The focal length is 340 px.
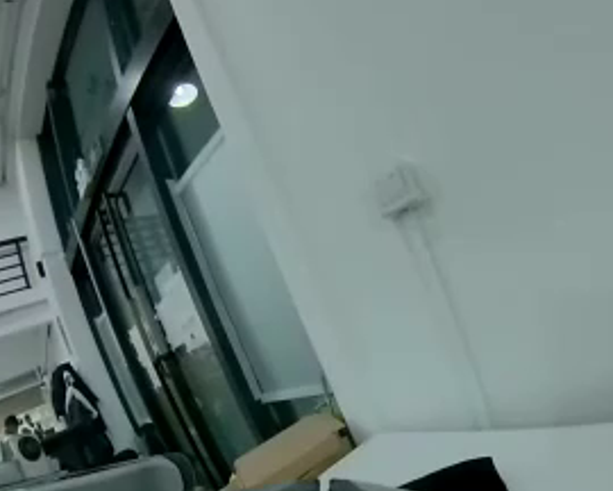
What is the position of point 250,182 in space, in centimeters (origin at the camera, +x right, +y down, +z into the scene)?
(-15.2, -17.3, 95.0)

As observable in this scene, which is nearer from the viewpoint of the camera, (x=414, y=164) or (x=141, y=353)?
(x=414, y=164)

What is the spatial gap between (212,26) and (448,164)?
87.8 cm

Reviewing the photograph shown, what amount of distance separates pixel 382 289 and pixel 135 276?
88.41 inches

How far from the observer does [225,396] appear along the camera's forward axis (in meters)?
1.917

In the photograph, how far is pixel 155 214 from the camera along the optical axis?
217.2cm

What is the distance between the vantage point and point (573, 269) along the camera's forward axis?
1.569 feet

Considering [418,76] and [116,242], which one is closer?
[418,76]

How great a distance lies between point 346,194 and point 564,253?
455 mm

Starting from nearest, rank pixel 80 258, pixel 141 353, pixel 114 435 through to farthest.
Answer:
pixel 141 353, pixel 114 435, pixel 80 258

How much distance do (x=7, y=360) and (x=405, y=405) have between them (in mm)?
5151

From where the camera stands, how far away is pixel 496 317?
1.885 ft

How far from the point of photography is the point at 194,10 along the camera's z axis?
1040 mm

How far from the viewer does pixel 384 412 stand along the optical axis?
0.760 meters

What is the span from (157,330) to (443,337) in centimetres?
224.9

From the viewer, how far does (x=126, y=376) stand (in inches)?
125.91

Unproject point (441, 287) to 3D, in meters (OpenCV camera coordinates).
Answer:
(0.268, 0.078, 0.645)

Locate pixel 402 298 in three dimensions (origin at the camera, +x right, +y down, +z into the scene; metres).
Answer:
(0.205, 0.110, 0.703)

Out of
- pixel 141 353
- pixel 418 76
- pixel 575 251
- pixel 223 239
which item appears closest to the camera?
pixel 575 251

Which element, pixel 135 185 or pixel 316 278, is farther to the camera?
pixel 135 185

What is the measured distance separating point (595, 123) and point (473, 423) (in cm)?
61.0

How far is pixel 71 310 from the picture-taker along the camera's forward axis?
3.618m

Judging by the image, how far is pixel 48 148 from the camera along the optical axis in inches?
158.53
